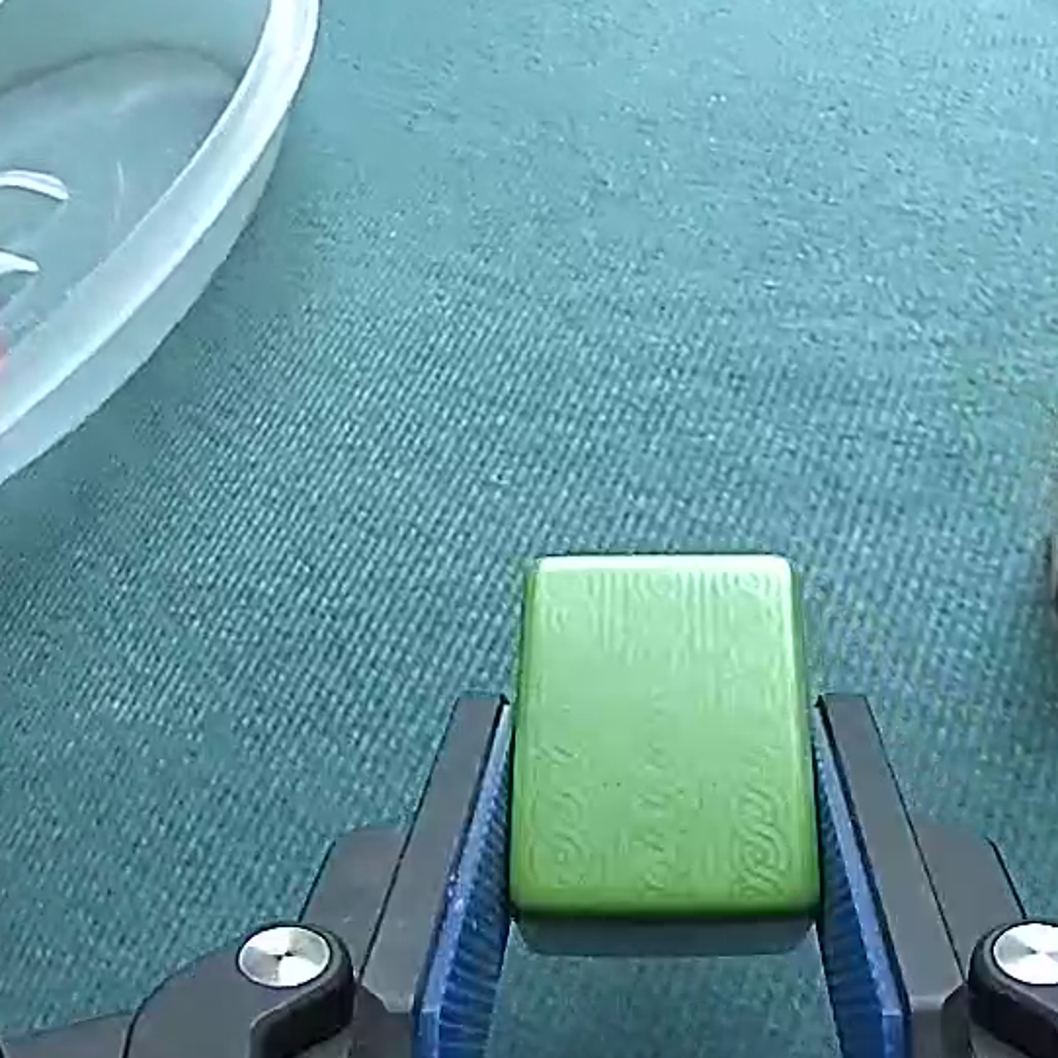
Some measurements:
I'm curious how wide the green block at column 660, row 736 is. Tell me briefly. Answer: Approximately 2.8 cm.
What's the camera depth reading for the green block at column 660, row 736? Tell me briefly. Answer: Depth: 11.1 cm.
